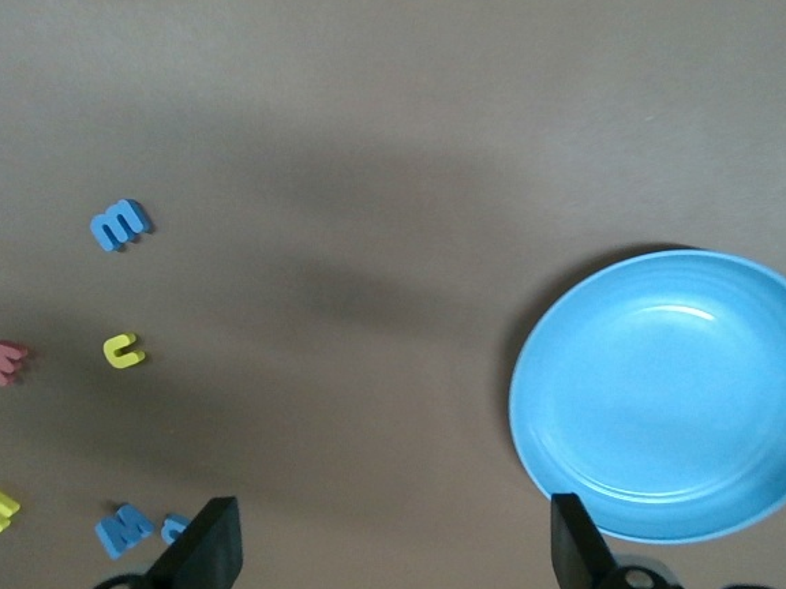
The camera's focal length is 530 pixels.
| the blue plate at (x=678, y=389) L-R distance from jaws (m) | right: 0.173 |
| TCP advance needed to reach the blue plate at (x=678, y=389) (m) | 0.175 |
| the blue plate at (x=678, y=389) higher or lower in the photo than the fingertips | higher |
